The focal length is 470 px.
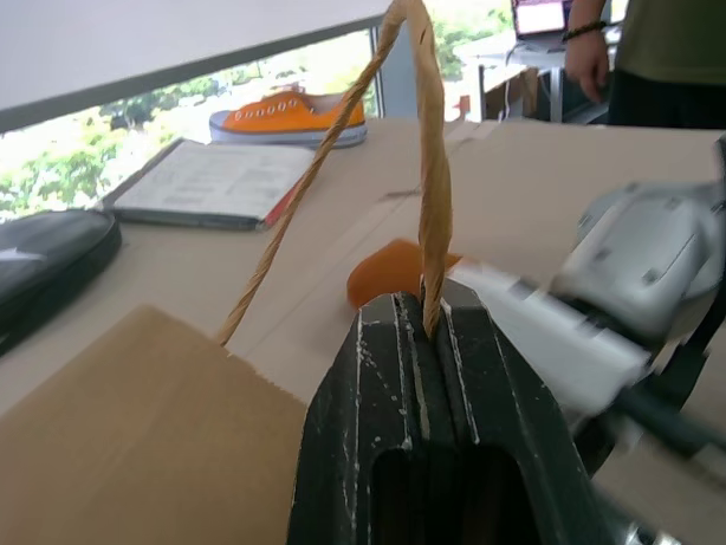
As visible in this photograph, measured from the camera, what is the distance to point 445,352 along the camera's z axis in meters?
0.068

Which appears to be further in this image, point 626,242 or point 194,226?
point 194,226

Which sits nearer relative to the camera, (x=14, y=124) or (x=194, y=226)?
(x=194, y=226)

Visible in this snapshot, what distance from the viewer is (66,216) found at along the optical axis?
51.5cm

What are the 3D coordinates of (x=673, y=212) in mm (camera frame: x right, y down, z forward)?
(119, -23, 176)

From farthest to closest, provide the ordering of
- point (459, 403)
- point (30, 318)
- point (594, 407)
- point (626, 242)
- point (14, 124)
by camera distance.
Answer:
point (14, 124)
point (30, 318)
point (626, 242)
point (594, 407)
point (459, 403)

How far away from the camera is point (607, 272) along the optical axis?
0.537 feet

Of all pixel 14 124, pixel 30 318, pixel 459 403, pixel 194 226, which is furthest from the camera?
pixel 14 124

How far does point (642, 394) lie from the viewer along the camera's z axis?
13.5 centimetres

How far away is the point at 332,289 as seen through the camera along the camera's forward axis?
15.12 inches

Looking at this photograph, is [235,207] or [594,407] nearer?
[594,407]

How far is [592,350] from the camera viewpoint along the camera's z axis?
0.444ft

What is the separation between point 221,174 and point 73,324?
24.5 cm

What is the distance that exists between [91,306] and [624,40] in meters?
0.971

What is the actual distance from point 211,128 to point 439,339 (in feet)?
2.508

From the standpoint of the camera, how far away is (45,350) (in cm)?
36.9

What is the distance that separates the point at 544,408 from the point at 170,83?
939 millimetres

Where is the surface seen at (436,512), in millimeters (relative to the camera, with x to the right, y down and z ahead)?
(10, 31, 60)

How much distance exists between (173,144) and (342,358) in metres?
0.657

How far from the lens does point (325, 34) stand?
3.817 feet

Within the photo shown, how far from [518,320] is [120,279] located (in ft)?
1.351

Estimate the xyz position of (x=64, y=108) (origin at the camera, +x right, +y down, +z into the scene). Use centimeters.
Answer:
(-45.3, -25.0, 70.6)

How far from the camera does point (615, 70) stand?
0.882 metres
